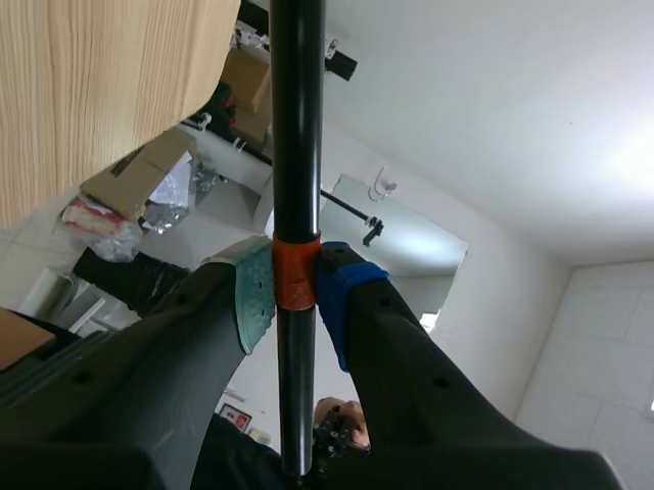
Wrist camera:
Question: How far does the camera sit from the point at (448, 267)?
Answer: 246 cm

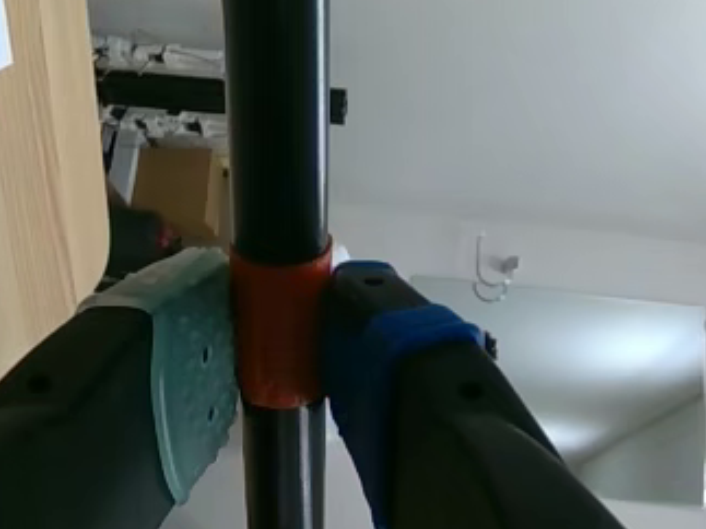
Question: How far does the camera sit from the rod at pixel (272, 9)?
Answer: 10 cm

